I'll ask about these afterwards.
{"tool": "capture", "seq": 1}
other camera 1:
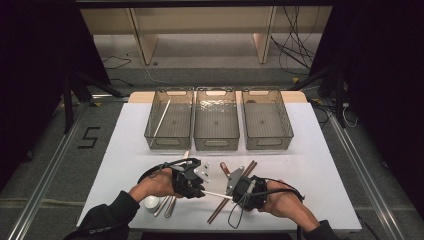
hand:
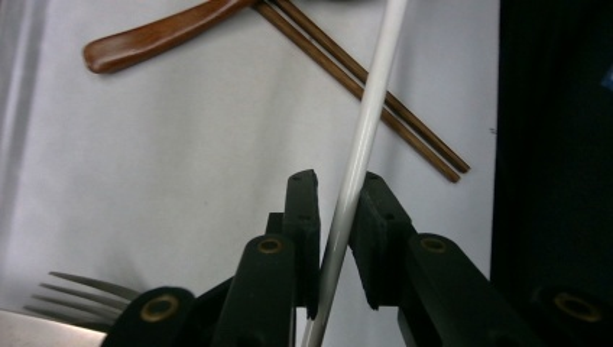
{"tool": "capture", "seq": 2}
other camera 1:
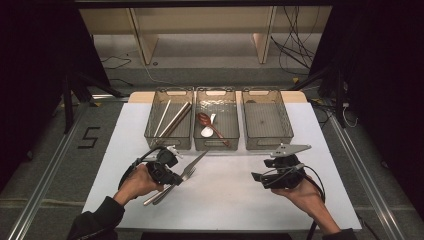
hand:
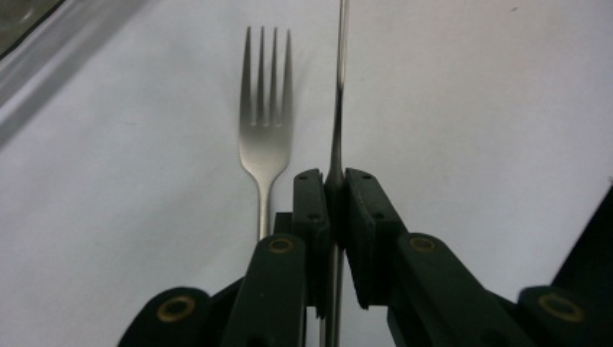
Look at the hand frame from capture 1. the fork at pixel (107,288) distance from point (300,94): 13.5 cm
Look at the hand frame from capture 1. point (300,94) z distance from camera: 16.1 cm
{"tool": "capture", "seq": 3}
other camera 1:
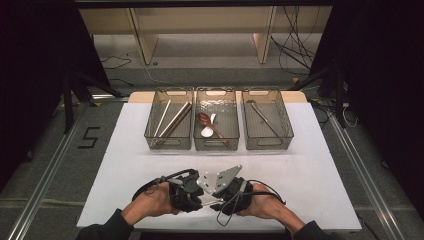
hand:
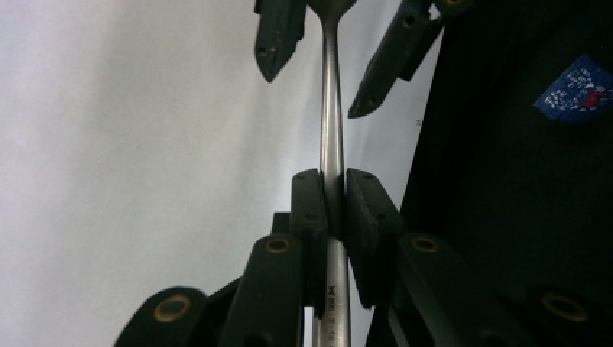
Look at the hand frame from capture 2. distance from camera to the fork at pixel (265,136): 14.6 cm
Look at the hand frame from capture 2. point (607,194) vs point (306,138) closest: point (306,138)
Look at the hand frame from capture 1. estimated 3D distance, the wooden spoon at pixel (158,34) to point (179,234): 10.2 cm
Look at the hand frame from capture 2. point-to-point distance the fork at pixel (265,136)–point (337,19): 7.0 cm
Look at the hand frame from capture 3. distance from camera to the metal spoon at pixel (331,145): 9.4 cm
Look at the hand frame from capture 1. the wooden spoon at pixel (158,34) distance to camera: 15.8 cm
